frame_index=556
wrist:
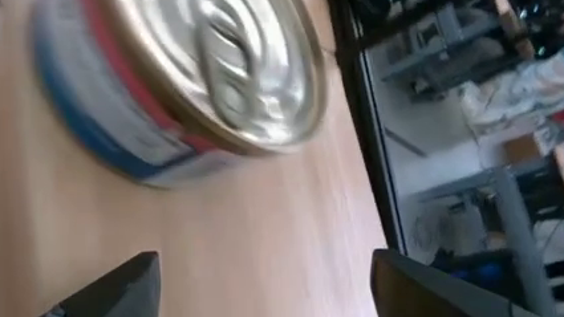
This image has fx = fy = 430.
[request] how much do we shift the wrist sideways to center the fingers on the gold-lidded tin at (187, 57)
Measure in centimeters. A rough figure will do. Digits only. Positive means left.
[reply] 2
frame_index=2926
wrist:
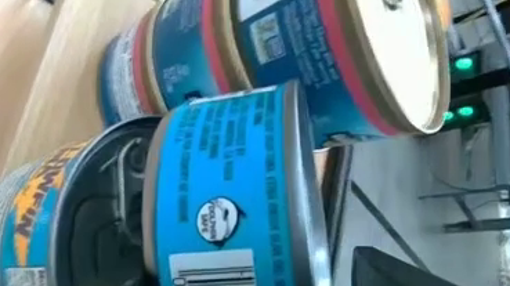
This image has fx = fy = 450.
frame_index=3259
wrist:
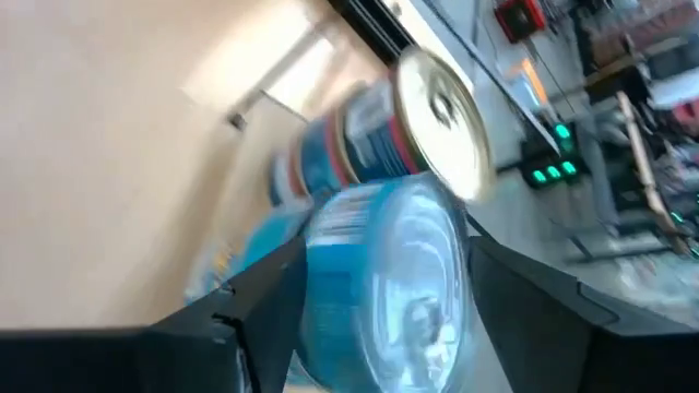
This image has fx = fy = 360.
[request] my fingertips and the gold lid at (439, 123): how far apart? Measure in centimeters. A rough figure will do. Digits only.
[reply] 11
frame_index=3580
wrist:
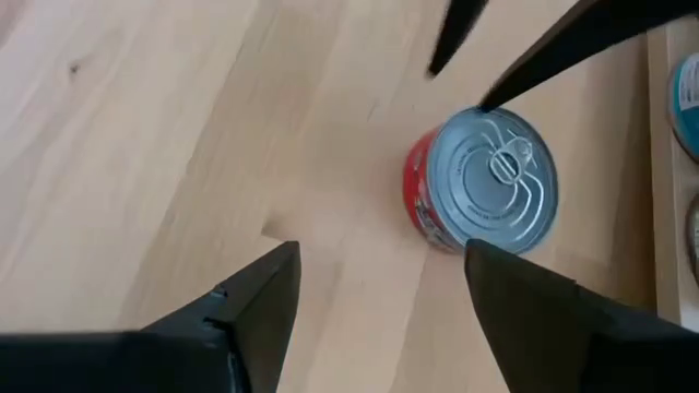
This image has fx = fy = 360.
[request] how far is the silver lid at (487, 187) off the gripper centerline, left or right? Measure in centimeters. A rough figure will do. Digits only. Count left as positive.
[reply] -6
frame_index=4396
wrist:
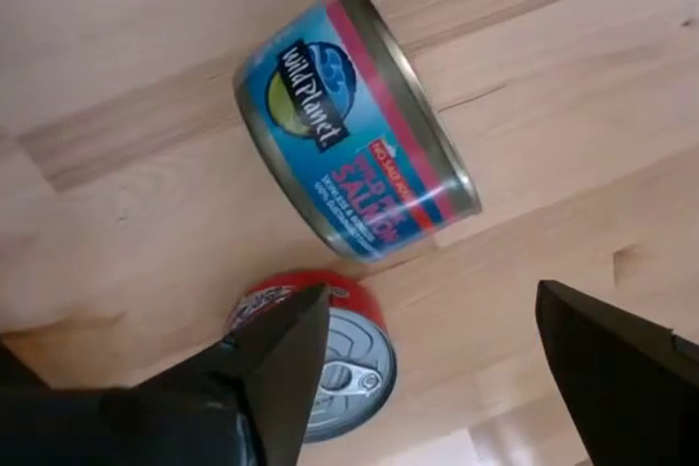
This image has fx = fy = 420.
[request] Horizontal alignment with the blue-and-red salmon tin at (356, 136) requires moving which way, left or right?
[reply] left
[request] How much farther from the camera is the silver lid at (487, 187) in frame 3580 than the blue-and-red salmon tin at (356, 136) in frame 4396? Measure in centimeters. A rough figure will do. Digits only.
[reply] 7
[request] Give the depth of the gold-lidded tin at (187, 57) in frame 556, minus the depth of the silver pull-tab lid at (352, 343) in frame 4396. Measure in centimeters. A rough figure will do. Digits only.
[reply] -10
